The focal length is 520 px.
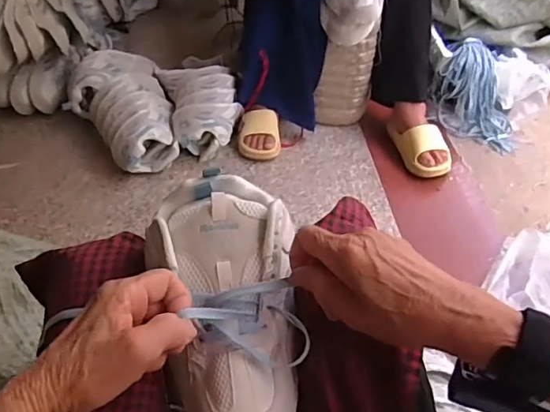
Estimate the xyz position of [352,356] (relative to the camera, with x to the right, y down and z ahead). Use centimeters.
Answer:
(5.9, 11.6, 40.0)

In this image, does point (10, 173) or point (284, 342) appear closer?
point (284, 342)

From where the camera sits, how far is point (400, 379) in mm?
394

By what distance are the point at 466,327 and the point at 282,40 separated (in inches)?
39.86

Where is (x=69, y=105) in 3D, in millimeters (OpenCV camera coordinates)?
(-533, -259, 1350)

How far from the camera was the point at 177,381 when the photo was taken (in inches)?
16.77

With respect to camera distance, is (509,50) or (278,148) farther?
(509,50)

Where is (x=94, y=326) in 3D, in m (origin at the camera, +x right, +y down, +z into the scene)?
(-0.112, 0.075, 0.316)

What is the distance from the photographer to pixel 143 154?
118.8 centimetres

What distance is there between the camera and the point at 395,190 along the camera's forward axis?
122.9 cm

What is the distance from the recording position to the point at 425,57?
1250 mm

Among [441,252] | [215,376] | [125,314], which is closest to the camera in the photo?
[125,314]

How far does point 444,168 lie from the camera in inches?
48.06

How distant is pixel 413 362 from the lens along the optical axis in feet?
1.34

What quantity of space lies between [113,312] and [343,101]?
110.0 centimetres

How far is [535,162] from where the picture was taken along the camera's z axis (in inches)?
53.80

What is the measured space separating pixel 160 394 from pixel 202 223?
0.479 feet

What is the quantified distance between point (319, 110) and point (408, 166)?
278 mm

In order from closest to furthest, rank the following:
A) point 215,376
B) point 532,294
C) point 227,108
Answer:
point 215,376 < point 532,294 < point 227,108

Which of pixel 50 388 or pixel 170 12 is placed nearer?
pixel 50 388

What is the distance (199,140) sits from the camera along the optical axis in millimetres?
1271

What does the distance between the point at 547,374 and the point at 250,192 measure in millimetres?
269

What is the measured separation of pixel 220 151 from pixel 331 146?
279mm
